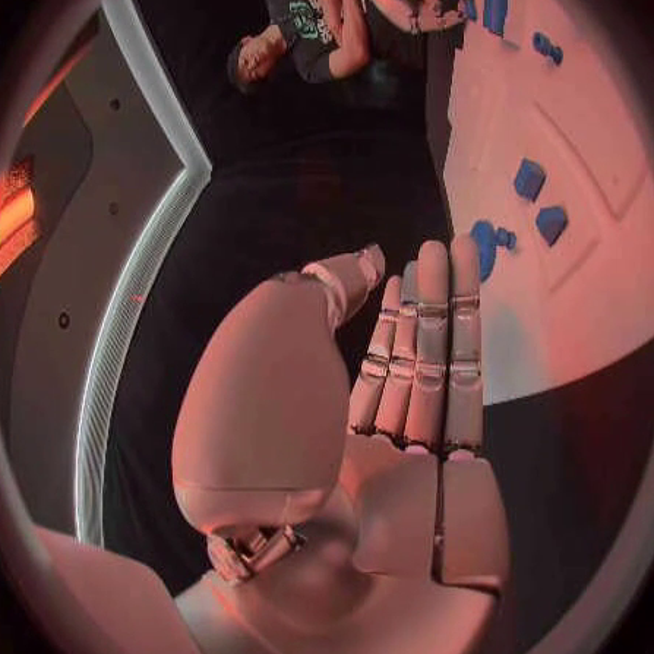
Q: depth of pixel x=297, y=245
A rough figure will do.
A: 72 cm
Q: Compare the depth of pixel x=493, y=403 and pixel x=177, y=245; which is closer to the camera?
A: Pixel x=493, y=403
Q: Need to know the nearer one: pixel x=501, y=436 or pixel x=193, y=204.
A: Pixel x=501, y=436
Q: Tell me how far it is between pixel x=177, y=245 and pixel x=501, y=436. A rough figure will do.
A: 150 cm
